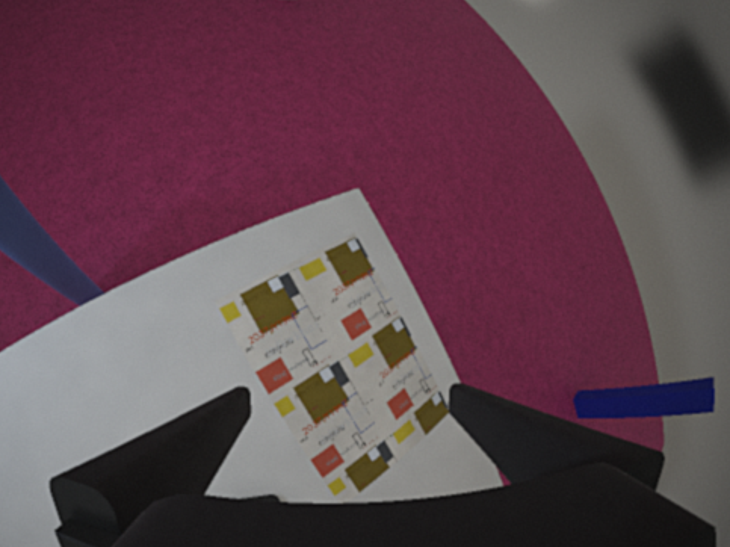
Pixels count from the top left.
Operator: So which is further, the spot at pixel (529, 224) or the spot at pixel (209, 354)?
Robot: the spot at pixel (529, 224)
Operator: camera to the spot at pixel (472, 231) distance pls
Answer in meters.
Robot: ~1.90 metres
Operator: the depth at the spot at pixel (244, 108) in meters?
Robot: ~1.40 metres
Operator: Please tell me whether the spot at pixel (80, 160) or the spot at pixel (327, 174) is farther from the camera.
Robot: the spot at pixel (327, 174)
Operator: Give an estimate of the distance between the spot at pixel (35, 334) and the spot at pixel (327, 174). Answer in meters.
Robot: ~1.39 metres
